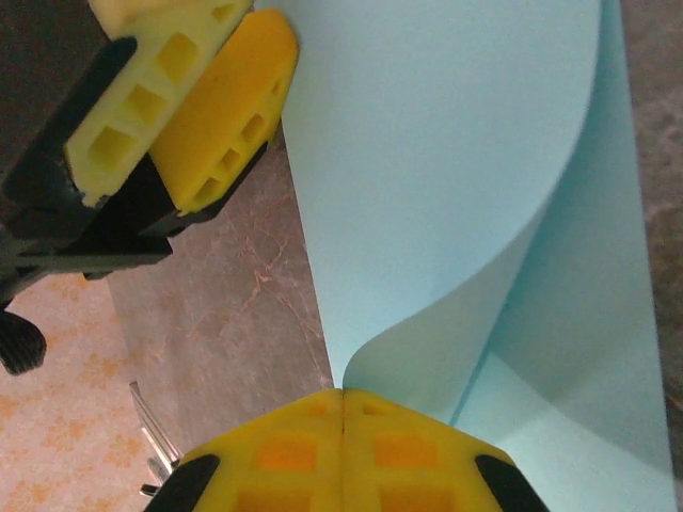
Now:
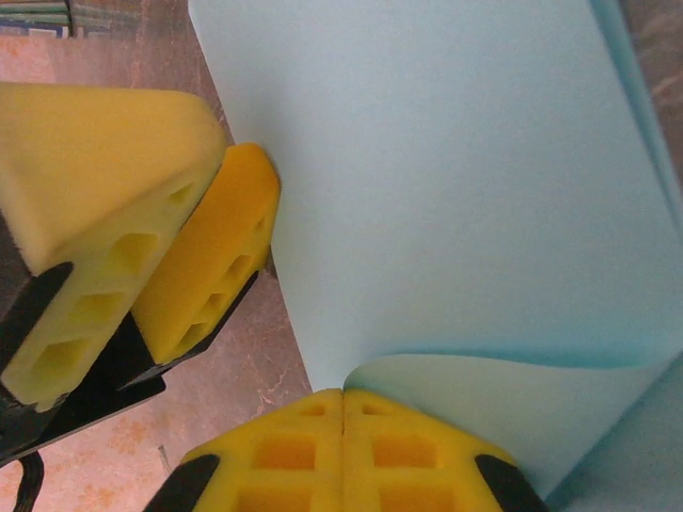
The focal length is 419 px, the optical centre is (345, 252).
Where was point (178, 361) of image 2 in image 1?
[192, 218]
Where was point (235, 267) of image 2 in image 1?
[250, 130]
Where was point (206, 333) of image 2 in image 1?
[218, 196]
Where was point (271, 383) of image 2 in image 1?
[270, 258]
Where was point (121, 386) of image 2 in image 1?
[144, 231]
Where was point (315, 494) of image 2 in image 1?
on the gripper
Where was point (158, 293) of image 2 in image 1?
[183, 144]
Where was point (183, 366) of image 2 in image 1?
[168, 279]
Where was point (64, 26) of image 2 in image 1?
out of view
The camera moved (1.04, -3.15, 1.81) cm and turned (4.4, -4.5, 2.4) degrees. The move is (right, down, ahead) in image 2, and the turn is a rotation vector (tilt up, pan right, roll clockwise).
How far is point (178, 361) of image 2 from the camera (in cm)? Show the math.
Same point in image 1: (192, 218)
Lens distortion: small
Without the rotation = (192, 218) rotated by (-4.4, 4.5, -2.4) degrees = (228, 256)
Shift in y = 256 - 361 = -105 px
Pixels from centre = 256 - 252 = 4 px
Depth = (focal length * move down - pixels from centre * move ahead) / shift = (419 * (-3.15) - 4 * 1.81) / (-105) = (-1319.85 - 7.24) / (-105) = -1327.09 / (-105) = 12.6 cm
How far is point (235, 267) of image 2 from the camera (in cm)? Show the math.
Same point in image 1: (250, 130)
Lens distortion: small
Without the rotation = (250, 130) rotated by (-4.4, 4.5, -2.4) degrees = (281, 169)
Shift in y = 169 - 267 = -98 px
Pixels from centre = 169 - 252 = -83 px
Depth = (focal length * move down - pixels from centre * move ahead) / shift = (419 * (-3.15) - (-83) * 1.81) / (-98) = (-1319.85 - (-150.23)) / (-98) = -1169.62 / (-98) = 11.9 cm
